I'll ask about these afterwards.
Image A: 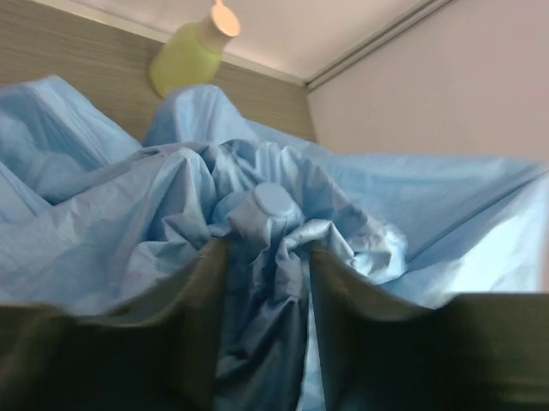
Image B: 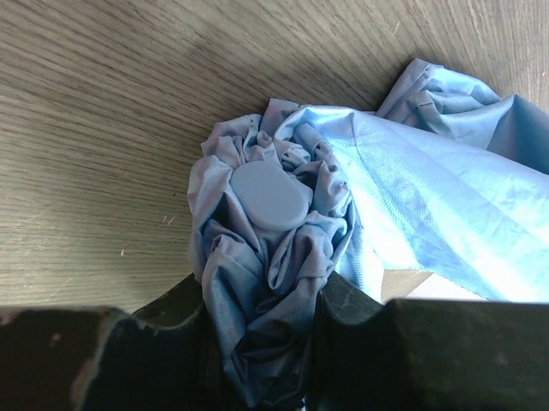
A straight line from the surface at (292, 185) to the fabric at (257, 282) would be 3 centimetres long.
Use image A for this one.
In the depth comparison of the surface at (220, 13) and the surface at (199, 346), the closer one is the surface at (199, 346).
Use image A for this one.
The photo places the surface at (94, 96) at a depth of 49 centimetres.
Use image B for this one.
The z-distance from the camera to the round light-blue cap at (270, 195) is 9 centimetres.
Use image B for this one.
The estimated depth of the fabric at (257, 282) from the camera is 9 centimetres.
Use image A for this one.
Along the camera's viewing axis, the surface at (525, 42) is 58 centimetres out.
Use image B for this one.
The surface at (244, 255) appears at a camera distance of 9 centimetres.
